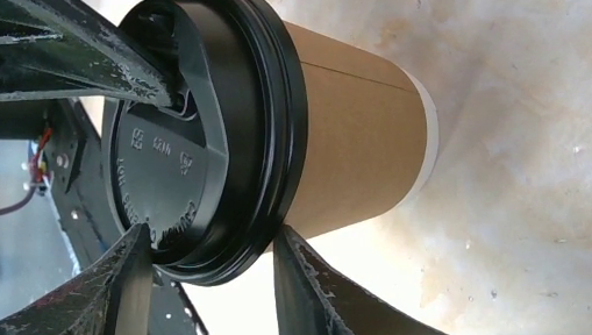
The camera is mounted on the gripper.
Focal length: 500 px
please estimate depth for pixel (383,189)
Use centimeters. 17.6 centimeters
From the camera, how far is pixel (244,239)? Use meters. 0.128 meters
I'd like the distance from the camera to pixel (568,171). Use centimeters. 16.4 centimeters
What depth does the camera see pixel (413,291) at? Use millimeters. 204 millimeters
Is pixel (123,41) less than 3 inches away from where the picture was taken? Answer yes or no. no
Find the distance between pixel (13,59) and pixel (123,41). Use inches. 2.2 inches
